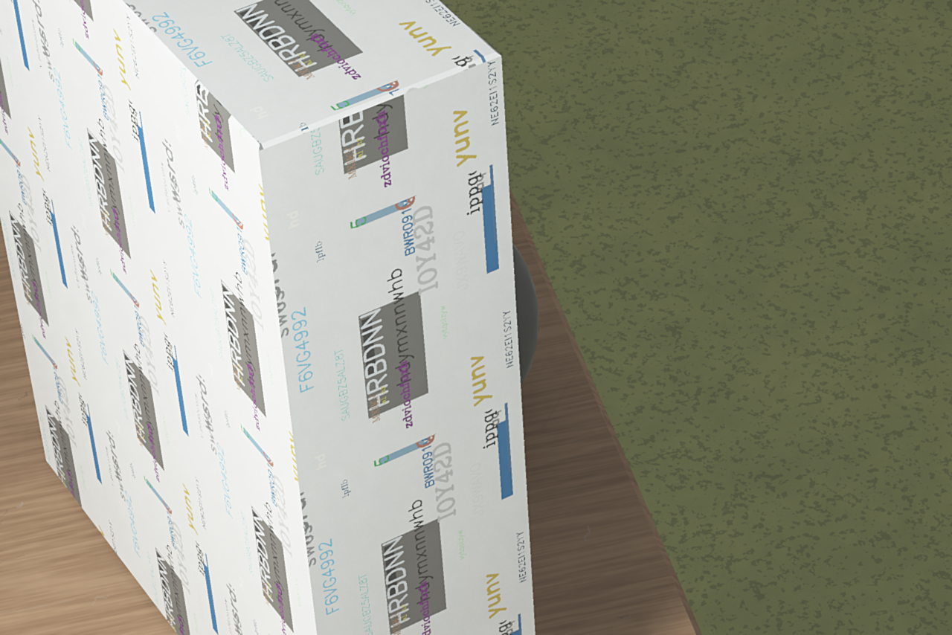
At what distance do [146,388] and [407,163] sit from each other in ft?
0.430

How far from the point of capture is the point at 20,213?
30.06 inches

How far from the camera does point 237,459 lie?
0.683 meters

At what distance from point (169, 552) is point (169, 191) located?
5.28 inches

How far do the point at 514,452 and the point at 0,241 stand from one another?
273 mm

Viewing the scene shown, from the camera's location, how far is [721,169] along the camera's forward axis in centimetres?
241.9

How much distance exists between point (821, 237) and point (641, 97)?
0.225 metres

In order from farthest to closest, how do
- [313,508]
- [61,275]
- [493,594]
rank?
[61,275] > [493,594] > [313,508]

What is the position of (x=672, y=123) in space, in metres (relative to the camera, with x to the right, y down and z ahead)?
(0.153, -0.151, 2.469)

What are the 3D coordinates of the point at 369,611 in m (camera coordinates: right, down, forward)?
(-0.023, 0.063, 0.685)

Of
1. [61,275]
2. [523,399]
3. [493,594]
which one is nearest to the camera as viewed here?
[493,594]

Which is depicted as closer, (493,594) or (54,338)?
(493,594)

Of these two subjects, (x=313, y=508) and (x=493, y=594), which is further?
(x=493, y=594)

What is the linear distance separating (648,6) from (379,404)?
1.967 meters

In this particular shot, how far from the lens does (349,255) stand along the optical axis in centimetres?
62.4

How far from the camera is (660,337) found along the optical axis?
2272 millimetres

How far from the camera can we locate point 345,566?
0.673 m

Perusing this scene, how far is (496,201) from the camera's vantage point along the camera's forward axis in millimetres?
637

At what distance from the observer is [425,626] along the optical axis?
2.287 ft

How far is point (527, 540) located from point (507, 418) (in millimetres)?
38

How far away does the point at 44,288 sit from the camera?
0.769m

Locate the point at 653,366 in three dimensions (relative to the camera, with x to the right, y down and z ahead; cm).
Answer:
(12.6, 3.5, 224.8)

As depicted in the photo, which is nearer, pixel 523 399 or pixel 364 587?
pixel 364 587
